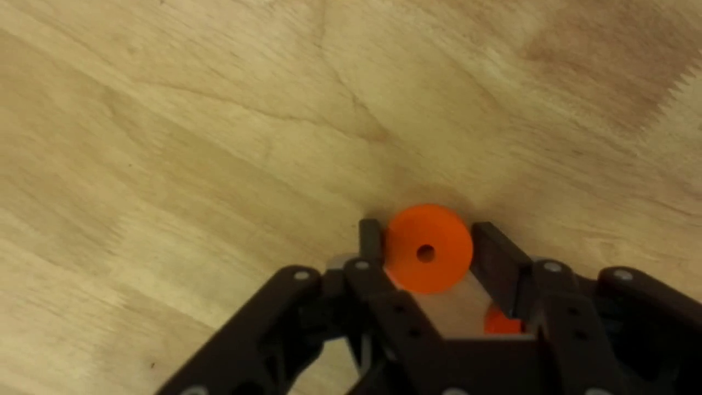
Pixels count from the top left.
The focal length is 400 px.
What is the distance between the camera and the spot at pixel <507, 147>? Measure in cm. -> Depth: 15.8cm.
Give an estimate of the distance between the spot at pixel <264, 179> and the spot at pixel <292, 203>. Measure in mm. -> Straight line: 15mm.
